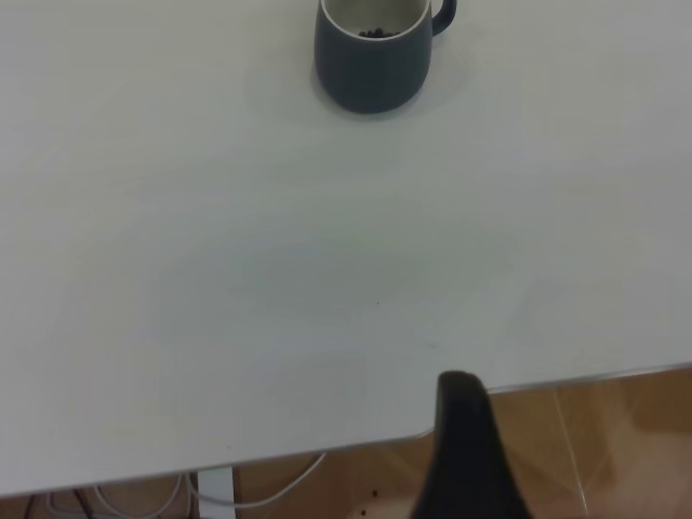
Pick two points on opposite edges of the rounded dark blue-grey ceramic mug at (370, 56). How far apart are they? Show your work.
True size ~ 9.0 cm
Endpoints: (315, 56), (429, 56)
Size in pixels = 429 - 315 = 114 px
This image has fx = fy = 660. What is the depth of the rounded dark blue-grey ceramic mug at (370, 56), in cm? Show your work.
Distance = focal length * true size / size in pixels = 660 * 9.0 / 114 = 52.1 cm
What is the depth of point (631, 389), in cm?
130.0
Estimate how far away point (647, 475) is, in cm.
124.5
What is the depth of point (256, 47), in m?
0.56
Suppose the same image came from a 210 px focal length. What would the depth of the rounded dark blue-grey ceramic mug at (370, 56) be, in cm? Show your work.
Distance = focal length * true size / size in pixels = 210 * 9.0 / 114 = 16.6 cm
